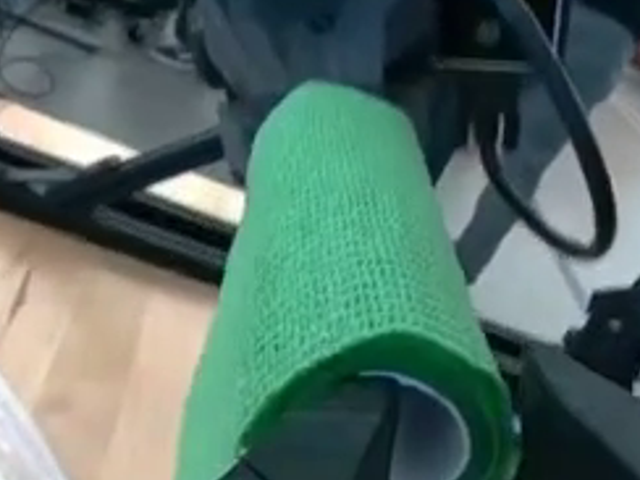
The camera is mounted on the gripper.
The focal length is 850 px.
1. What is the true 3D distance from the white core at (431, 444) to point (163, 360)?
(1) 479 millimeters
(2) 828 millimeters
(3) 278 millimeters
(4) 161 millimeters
1
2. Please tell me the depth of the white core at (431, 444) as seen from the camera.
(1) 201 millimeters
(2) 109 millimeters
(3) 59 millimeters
2
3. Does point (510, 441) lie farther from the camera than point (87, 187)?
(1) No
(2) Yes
1
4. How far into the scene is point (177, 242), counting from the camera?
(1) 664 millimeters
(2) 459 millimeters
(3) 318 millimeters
1
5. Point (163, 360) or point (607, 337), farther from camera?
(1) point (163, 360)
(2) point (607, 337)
2
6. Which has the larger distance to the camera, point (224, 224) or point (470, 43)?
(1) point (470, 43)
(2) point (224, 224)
2
